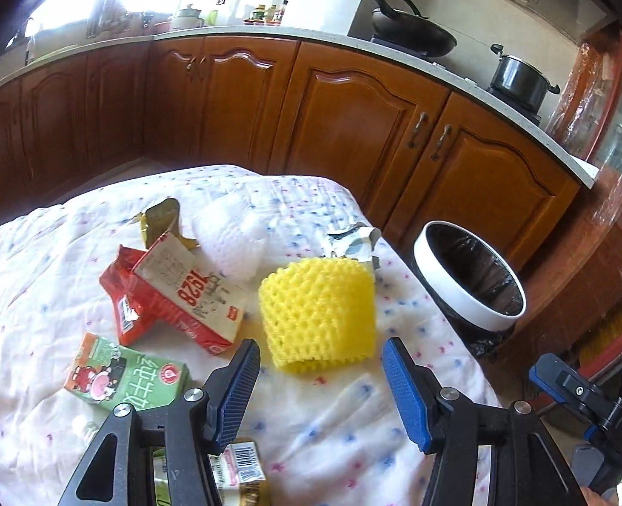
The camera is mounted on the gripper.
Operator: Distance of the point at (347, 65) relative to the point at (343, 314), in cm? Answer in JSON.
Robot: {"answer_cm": 72.4}
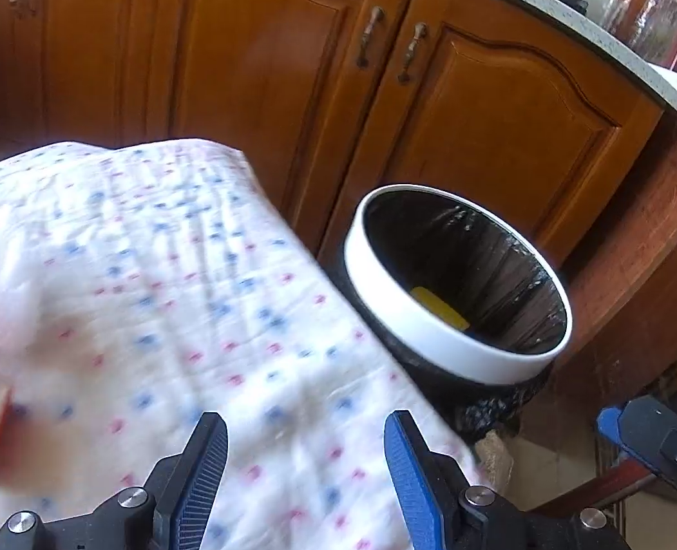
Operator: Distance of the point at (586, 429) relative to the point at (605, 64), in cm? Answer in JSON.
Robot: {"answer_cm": 80.8}
